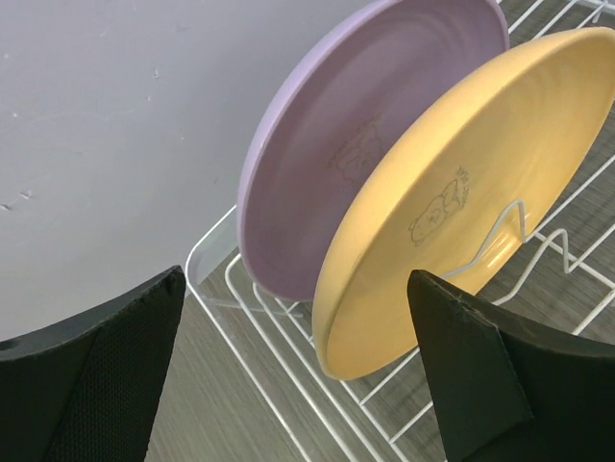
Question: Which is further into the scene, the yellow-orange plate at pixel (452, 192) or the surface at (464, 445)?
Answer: The yellow-orange plate at pixel (452, 192)

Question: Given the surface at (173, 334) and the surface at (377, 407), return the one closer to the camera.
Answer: The surface at (173, 334)

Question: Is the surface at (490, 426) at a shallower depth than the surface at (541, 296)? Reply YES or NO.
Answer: YES

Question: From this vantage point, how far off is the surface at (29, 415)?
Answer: Approximately 64 mm

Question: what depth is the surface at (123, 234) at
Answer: Approximately 314 mm

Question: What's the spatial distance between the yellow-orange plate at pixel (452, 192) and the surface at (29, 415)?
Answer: Approximately 185 mm

